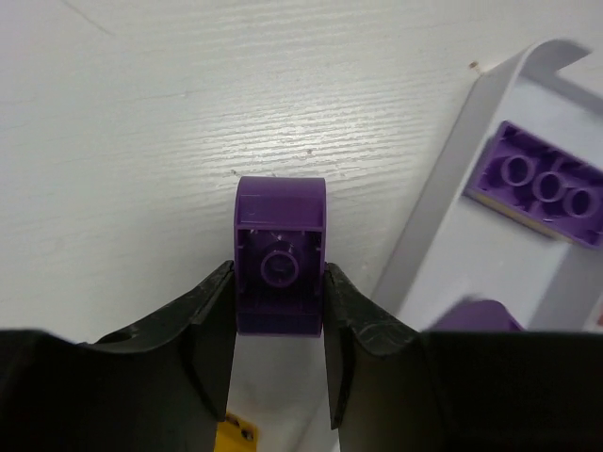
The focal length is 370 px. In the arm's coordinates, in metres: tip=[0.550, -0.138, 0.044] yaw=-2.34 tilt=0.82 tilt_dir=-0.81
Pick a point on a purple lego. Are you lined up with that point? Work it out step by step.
Purple lego: pixel (279, 211)
Where the gripper would land if lowered straight down: (281, 271)
Offset right in the image ≈ 0.000 m
Offset up in the image ≈ 0.025 m
Image right, in the arm's axes = (cos(yaw), sin(yaw)) = (cos(-2.34), sin(-2.34)) = (-0.696, -0.718)
Image up, in the arm's axes = (-sin(yaw), cos(yaw)) = (0.718, -0.696)
Move = offset right · image right + offset up · image up = 0.000 · (-0.696, -0.718) + 0.025 · (0.718, -0.696) = (0.018, -0.017) m
New position = tip + move = (0.550, -0.138) + (0.018, -0.017) = (0.568, -0.155) m
Length of the move = √(0.018² + (-0.017)²) = 0.025 m
Lined up (within 0.02 m)? 0.025 ≥ 0.02, so no
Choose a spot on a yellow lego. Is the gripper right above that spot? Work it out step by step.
Yellow lego: pixel (237, 433)
Where the gripper would land if lowered straight down: (281, 271)
Offset right in the image ≈ -0.021 m
Offset up in the image ≈ -0.085 m
Image right, in the arm's axes = (cos(yaw), sin(yaw)) = (cos(-2.34), sin(-2.34)) = (-0.696, -0.718)
Image up, in the arm's axes = (-sin(yaw), cos(yaw)) = (0.718, -0.696)
Move = offset right · image right + offset up · image up = -0.021 · (-0.696, -0.718) + (-0.085) · (0.718, -0.696) = (-0.046, 0.074) m
New position = tip + move = (0.550, -0.138) + (-0.046, 0.074) = (0.504, -0.064) m
Length of the move = √((-0.046)² + 0.074²) = 0.087 m
Lined up (within 0.02 m)? 0.087 ≥ 0.02, so no
